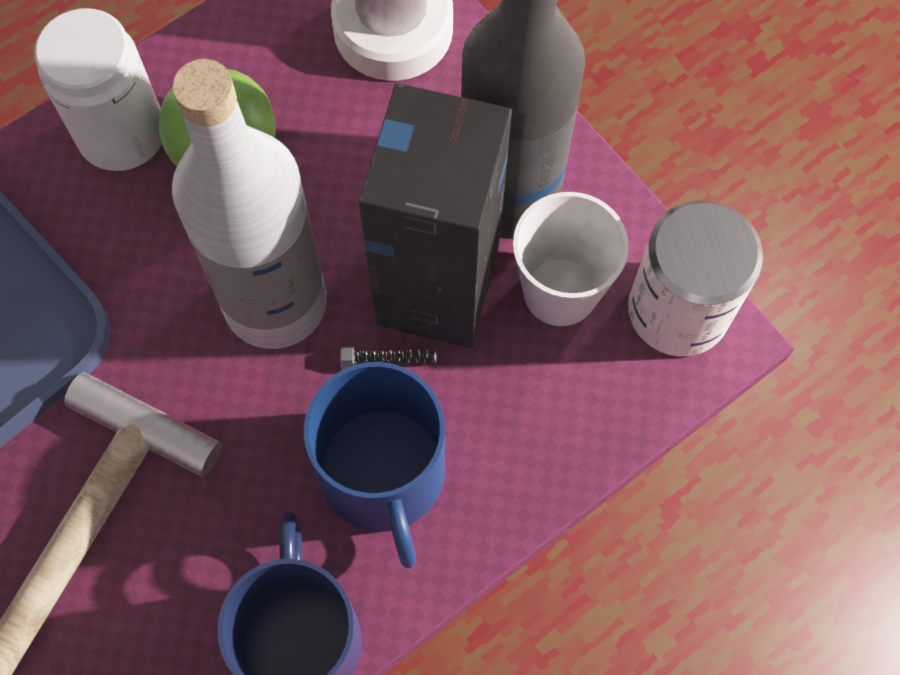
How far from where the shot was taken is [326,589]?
0.88 metres

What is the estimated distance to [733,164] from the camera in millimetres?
1986

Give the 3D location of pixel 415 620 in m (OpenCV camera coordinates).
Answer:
(-0.023, 0.189, 0.878)

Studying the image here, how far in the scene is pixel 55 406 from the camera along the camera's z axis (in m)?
0.93

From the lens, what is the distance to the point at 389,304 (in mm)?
901

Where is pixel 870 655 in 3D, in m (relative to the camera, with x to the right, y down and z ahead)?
(0.556, 0.421, 1.741)

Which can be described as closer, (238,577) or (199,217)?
(199,217)

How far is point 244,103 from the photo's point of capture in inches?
36.57

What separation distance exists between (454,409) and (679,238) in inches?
7.89

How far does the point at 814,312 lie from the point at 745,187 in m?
0.22

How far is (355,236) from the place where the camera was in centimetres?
97.3

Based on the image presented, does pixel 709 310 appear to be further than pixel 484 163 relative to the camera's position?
Yes

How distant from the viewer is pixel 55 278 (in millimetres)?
957

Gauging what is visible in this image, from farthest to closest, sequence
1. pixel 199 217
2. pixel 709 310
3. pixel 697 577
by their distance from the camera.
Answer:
pixel 697 577
pixel 709 310
pixel 199 217

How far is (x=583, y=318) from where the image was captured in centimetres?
94.8

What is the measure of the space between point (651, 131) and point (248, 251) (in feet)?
4.34

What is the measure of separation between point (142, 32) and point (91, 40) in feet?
4.03
